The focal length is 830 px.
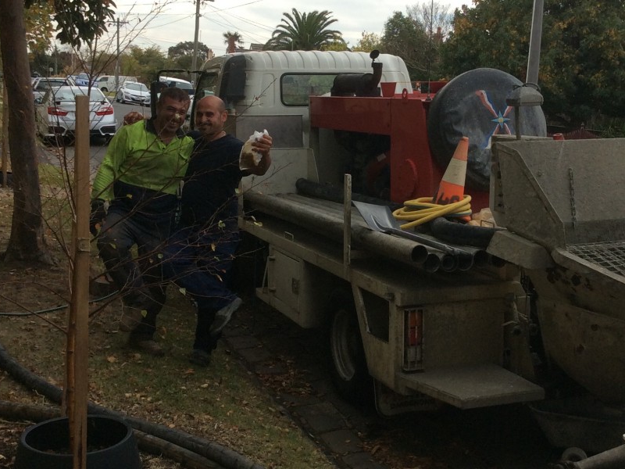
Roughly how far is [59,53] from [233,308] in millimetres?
2517

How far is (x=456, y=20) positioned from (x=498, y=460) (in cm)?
2257

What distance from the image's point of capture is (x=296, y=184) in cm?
769

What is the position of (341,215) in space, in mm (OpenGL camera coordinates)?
(207, 139, -6047)

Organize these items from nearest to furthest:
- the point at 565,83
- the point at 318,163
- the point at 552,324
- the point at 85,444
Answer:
1. the point at 85,444
2. the point at 552,324
3. the point at 318,163
4. the point at 565,83

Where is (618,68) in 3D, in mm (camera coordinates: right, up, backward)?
(8701, 4725, -23446)

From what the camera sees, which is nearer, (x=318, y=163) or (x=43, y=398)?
(x=43, y=398)

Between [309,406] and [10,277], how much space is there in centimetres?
305

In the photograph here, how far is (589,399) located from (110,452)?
8.36ft

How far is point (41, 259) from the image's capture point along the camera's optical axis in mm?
7763

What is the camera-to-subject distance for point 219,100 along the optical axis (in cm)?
614

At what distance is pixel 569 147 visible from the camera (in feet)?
13.7

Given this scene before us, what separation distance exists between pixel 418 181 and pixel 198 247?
1.71 meters

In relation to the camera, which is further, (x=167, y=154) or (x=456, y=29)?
(x=456, y=29)

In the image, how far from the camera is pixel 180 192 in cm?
690

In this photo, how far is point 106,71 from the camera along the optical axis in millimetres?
3684

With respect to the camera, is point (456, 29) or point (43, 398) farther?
point (456, 29)

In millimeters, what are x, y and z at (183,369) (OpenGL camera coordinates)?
(-907, -946, -5891)

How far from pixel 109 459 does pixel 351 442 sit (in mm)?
2201

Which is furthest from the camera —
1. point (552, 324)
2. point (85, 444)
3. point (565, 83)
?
point (565, 83)

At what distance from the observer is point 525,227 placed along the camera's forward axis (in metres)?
4.09

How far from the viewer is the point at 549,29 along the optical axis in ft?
79.0

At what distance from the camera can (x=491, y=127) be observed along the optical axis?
5753mm
